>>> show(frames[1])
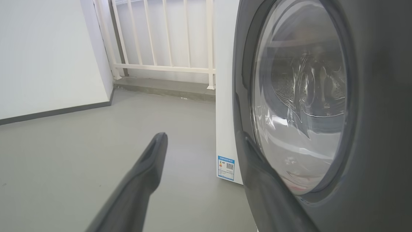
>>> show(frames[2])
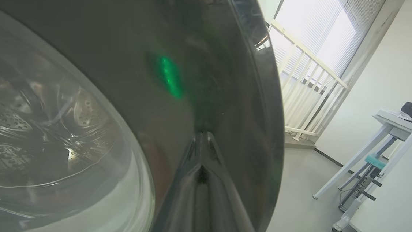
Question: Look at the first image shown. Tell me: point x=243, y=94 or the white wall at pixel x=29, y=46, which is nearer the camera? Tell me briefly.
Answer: Point x=243, y=94, it seems.

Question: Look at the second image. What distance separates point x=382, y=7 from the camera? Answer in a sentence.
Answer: Point x=382, y=7 sits about 234 cm away.

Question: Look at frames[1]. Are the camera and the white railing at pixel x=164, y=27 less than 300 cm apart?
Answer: Yep

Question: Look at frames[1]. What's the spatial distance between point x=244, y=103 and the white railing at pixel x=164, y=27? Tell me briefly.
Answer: Looks like 135 cm.

